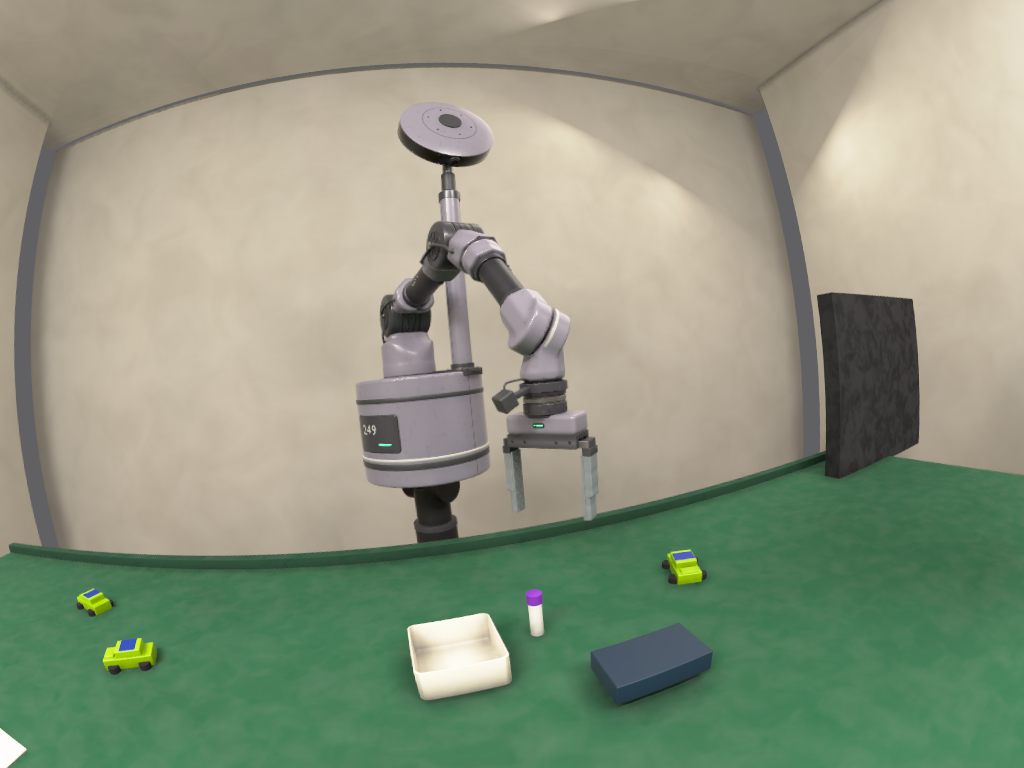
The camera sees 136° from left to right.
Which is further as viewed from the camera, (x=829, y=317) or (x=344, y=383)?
(x=344, y=383)

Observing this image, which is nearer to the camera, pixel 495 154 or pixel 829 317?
pixel 829 317

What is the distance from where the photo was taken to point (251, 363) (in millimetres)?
1874

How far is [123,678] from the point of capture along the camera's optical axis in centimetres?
34.7

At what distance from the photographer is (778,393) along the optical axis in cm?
257.6

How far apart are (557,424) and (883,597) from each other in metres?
0.601

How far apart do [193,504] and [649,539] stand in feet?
7.239

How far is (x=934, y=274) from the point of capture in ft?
4.409

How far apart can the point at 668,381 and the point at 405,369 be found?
1.761 metres

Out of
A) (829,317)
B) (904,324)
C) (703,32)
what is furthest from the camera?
(703,32)

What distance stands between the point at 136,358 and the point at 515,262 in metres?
2.147

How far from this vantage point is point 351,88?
194.4 centimetres

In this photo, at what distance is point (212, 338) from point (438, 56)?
1972mm

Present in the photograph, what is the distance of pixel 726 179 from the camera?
2.483 m

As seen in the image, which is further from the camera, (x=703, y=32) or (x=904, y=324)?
(x=703, y=32)

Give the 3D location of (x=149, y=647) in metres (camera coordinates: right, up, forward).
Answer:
(-0.576, -0.418, 0.421)

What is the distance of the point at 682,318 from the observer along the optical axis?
93.96 inches

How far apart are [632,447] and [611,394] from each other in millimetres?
326

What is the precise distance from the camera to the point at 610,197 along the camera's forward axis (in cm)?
228.3

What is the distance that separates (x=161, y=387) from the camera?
1.750 metres

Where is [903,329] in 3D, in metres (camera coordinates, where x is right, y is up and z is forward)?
(1.391, 0.194, 1.082)

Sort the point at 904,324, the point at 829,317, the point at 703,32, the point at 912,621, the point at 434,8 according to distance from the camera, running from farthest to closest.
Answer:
the point at 703,32, the point at 434,8, the point at 904,324, the point at 829,317, the point at 912,621

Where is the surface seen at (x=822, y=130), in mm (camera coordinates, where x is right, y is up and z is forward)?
(1867, 1524, 1807)
